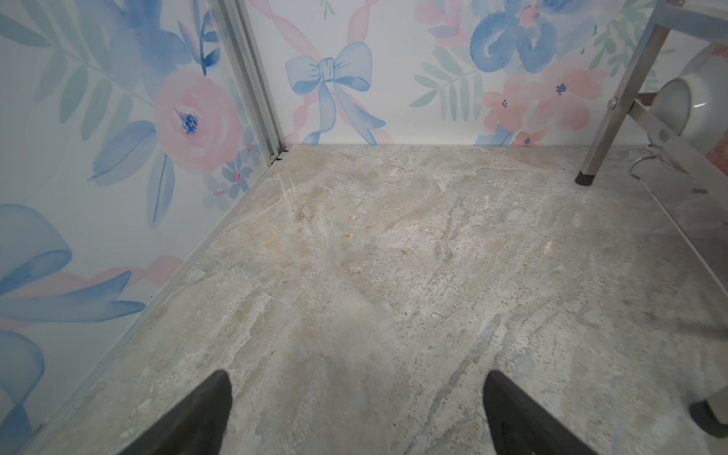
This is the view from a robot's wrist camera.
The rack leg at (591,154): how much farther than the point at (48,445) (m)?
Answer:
0.120 meters
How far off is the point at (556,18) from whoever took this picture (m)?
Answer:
0.325 meters
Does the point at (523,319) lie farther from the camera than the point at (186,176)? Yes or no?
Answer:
no
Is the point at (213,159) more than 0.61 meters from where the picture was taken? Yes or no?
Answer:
no
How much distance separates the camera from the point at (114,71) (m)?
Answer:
0.259 meters
